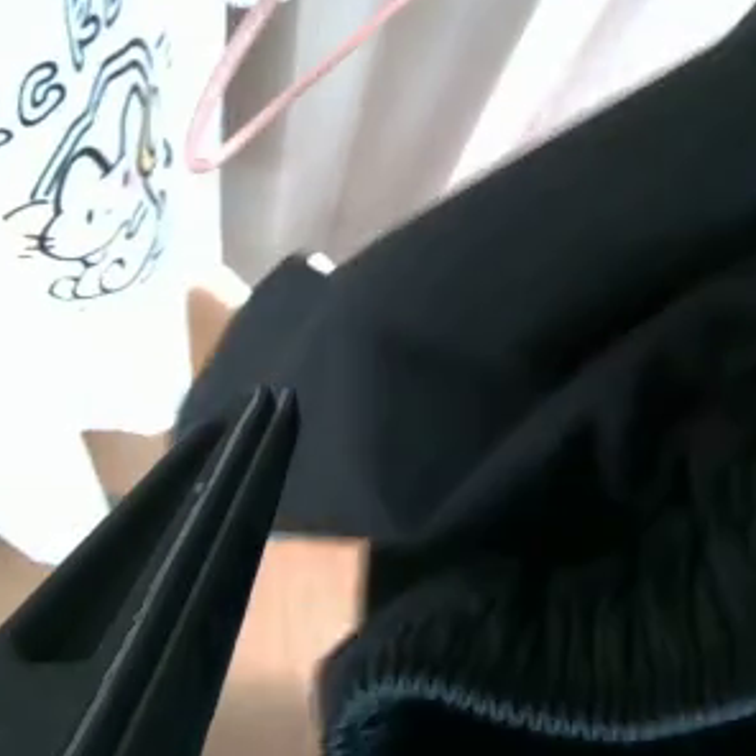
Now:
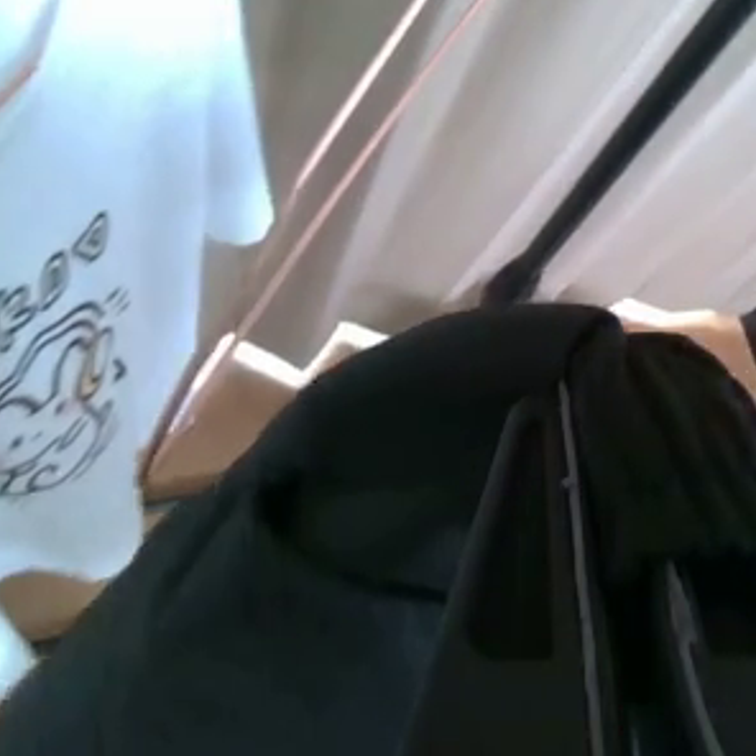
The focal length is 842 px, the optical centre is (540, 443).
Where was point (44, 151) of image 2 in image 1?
out of view
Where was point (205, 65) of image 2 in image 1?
out of view
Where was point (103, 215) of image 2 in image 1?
out of view
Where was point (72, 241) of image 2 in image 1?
out of view
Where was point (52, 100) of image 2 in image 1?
out of view
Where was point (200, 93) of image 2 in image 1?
out of view
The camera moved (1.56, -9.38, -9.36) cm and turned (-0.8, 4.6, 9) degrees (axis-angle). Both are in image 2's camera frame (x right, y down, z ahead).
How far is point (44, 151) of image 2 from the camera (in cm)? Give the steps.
Same point in image 1: out of view, so can't triangulate
Estimated depth ≈ 41.7 cm
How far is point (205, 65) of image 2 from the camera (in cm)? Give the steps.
Same point in image 1: out of view, so can't triangulate
Estimated depth ≈ 52.4 cm
